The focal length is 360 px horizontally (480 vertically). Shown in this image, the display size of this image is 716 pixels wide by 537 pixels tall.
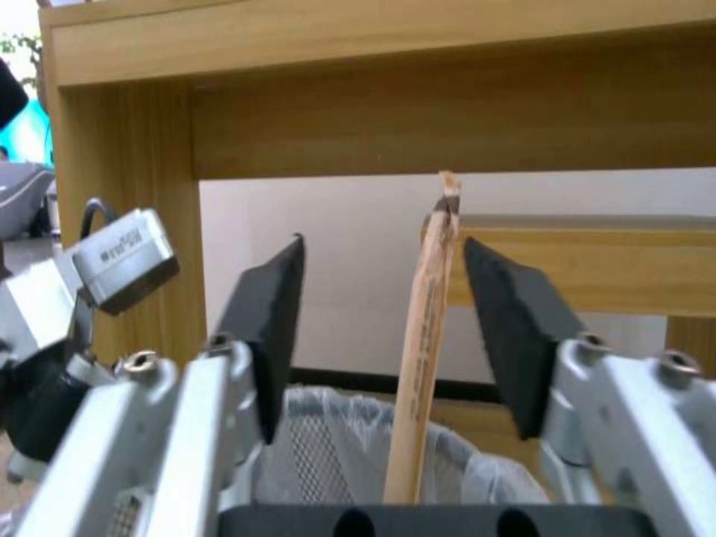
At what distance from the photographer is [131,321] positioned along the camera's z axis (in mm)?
737

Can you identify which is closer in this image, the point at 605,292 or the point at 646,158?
the point at 605,292

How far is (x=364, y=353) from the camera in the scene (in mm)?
1232

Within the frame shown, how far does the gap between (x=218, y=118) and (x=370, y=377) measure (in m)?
0.692

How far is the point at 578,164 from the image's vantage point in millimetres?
772

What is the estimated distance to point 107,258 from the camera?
0.550ft

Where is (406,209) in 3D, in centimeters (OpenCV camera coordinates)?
(15.0, -13.5, 111.8)

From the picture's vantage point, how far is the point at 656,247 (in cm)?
49.3

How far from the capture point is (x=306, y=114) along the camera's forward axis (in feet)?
2.890

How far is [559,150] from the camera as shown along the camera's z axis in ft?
2.540

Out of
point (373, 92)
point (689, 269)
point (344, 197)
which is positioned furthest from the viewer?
point (344, 197)

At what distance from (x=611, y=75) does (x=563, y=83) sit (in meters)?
0.089

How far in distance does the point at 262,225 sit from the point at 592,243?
960 millimetres

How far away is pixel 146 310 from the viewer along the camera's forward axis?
777 millimetres

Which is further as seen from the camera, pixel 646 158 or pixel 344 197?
pixel 344 197

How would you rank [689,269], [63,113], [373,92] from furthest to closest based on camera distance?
[373,92] → [63,113] → [689,269]

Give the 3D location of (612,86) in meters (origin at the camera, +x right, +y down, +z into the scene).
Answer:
(0.516, -0.277, 0.727)

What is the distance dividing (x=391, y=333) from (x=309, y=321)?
0.922 feet

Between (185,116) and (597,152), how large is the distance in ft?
3.171

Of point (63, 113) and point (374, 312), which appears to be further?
point (374, 312)

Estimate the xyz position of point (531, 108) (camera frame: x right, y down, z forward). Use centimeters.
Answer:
(37.0, -25.6, 76.9)

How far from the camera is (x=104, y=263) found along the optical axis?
0.547 feet

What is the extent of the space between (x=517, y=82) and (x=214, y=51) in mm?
599
